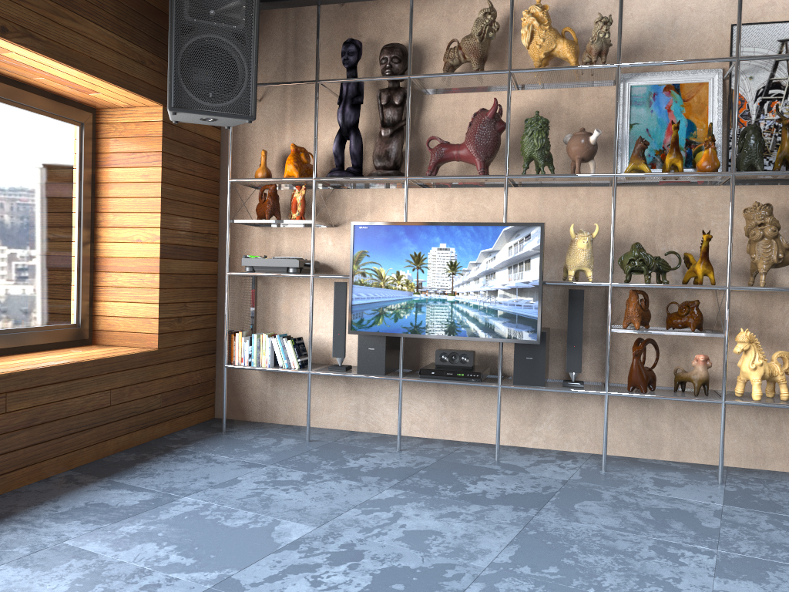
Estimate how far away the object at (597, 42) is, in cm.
366.6
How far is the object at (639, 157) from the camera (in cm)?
369.4
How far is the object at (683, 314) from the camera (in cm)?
360.1
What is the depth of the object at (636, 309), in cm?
368.4
